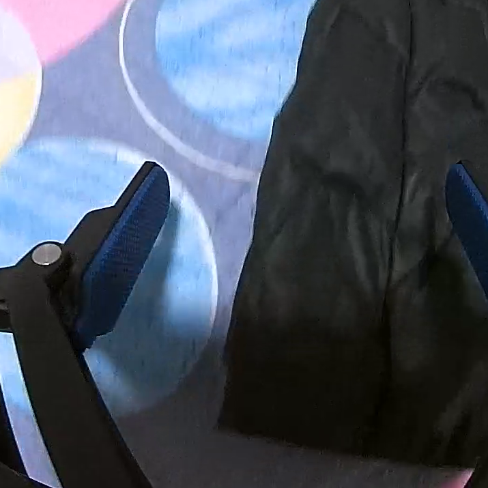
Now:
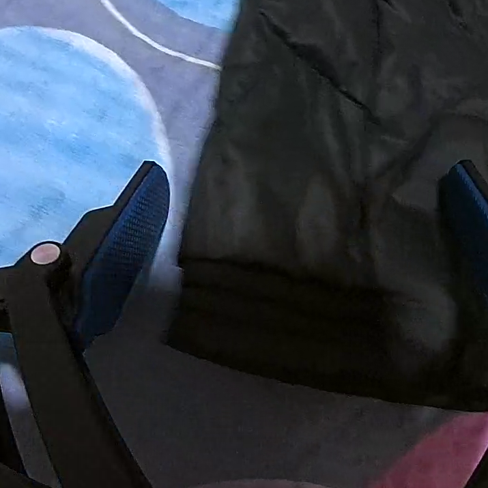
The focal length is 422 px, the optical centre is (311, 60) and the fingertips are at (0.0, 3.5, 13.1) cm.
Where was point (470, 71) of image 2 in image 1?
out of view
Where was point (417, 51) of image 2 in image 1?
[440, 164]
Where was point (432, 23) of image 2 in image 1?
[455, 128]
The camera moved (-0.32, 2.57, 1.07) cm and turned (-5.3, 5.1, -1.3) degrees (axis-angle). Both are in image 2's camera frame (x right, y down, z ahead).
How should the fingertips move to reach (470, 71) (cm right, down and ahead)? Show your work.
In image 1: out of view, so can't triangulate
Estimated depth ≈ 13.9 cm
Right of the camera ≈ 5.5 cm
Down from the camera ≈ 0.4 cm
From the fingertips = (right, down, depth) - fingertips = (5.5, 0.4, 13.9) - (0.0, 3.5, 13.1) = (5.5, -3.1, 0.8) cm
Between the fingers? no
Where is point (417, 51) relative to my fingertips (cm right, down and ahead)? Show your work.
In image 1: (440, 164)
Lens distortion: too large to triangulate
Estimated depth ≈ 13.9 cm
Right of the camera = (x - centre x) · depth / focal length = (417 - 311) · 13.9 / 422 = 3.5 cm
Down from the camera = (y - centre y) · depth / focal length = (51 - 60) · 13.9 / 422 = -0.3 cm
From the fingertips = (right, down, depth) - fingertips = (3.5, -0.3, 13.9) - (0.0, 3.5, 13.1) = (3.5, -3.8, 0.8) cm
Between the fingers? no
